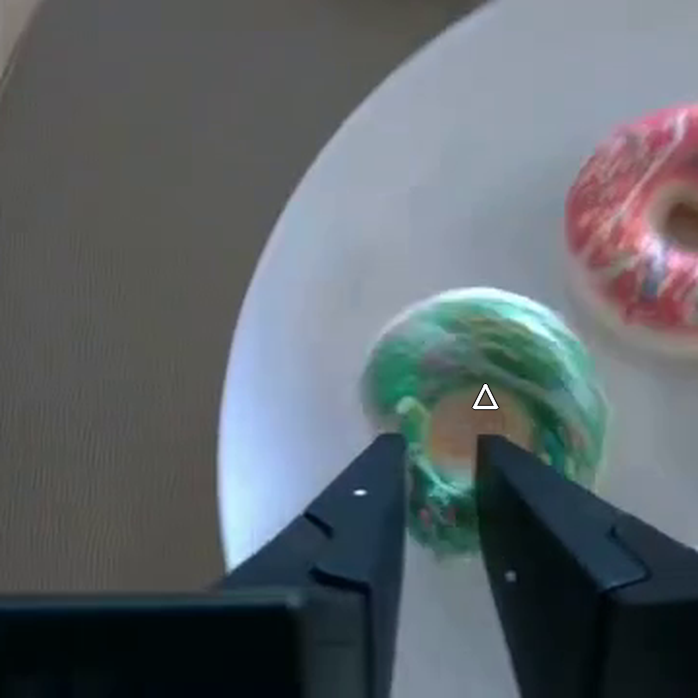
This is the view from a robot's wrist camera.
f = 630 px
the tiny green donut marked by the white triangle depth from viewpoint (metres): 0.11
